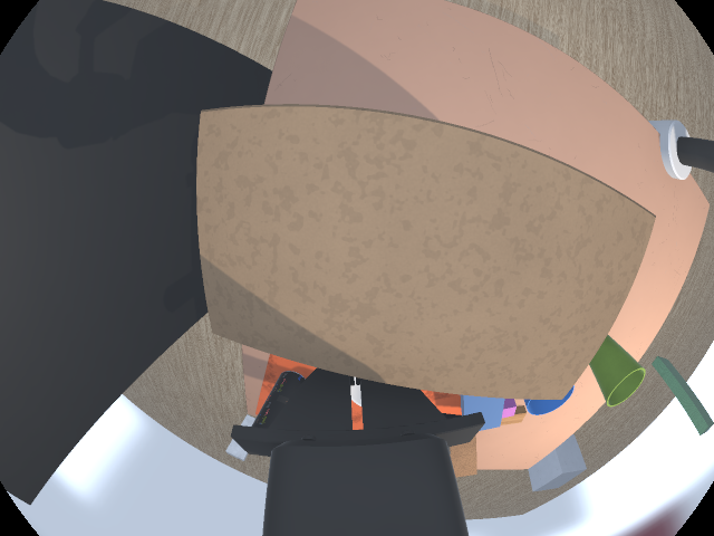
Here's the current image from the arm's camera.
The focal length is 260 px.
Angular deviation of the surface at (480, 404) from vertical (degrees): 90 deg
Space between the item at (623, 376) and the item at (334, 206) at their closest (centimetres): 26.1 cm
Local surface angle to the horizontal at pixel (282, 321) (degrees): 0 deg
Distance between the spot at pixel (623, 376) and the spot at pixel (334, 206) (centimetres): 39.8 cm
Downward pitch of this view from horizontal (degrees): 65 deg
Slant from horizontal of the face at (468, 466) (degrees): 39 deg
